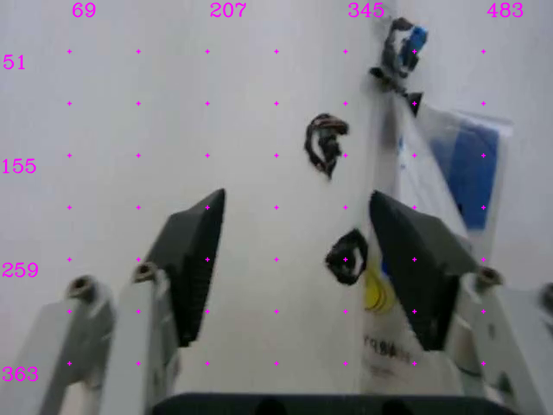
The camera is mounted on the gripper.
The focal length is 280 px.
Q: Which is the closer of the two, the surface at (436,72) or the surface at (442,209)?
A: surface at (442,209)
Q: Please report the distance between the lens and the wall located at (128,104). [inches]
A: 14.0
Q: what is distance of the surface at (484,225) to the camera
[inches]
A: 15.4
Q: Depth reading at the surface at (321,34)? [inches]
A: 15.2
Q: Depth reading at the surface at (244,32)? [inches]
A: 14.5
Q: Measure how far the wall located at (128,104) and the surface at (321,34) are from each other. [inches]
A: 10.4
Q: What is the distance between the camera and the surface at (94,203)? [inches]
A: 14.1
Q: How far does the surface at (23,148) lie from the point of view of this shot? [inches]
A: 13.4
